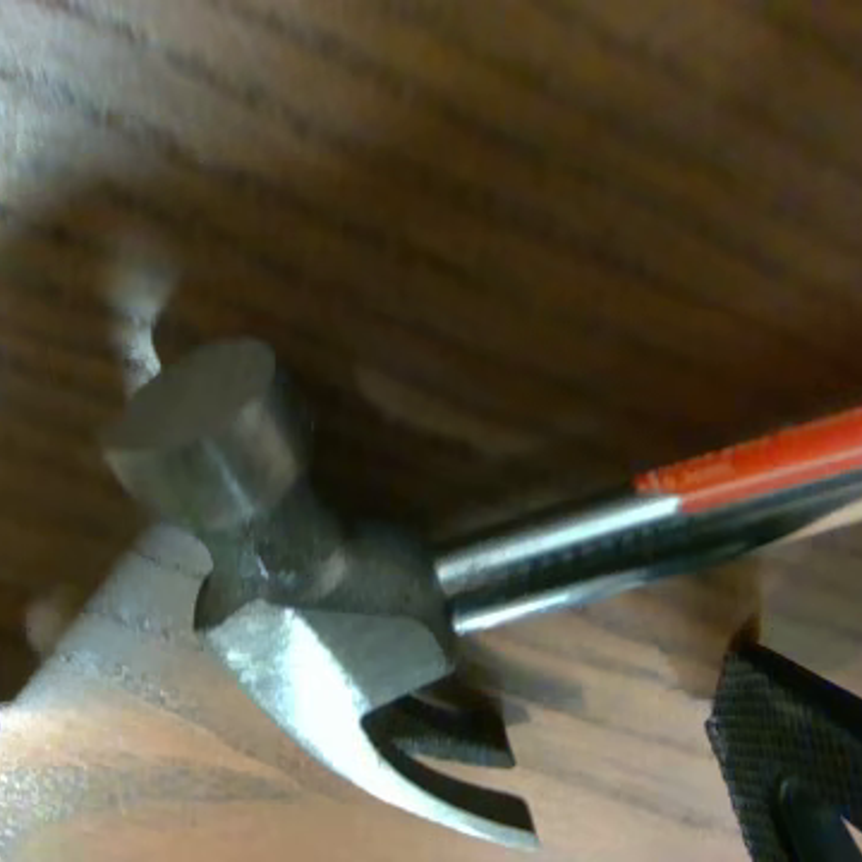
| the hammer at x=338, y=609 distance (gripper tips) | 1.3 inches |
